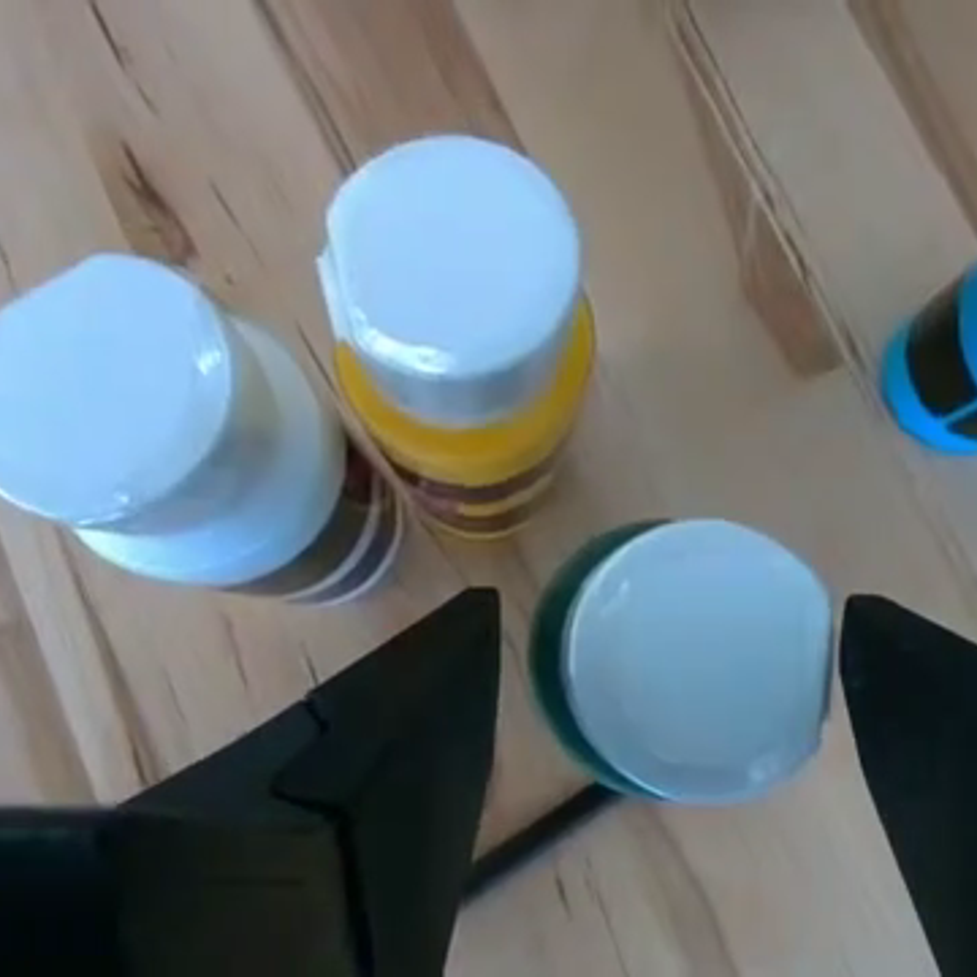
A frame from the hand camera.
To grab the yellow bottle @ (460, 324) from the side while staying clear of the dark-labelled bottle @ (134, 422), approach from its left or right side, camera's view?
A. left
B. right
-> B
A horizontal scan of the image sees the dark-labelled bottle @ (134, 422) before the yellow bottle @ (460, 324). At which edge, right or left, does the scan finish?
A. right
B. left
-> A
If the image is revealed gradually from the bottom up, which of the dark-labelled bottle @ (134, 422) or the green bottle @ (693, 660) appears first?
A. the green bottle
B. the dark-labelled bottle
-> A
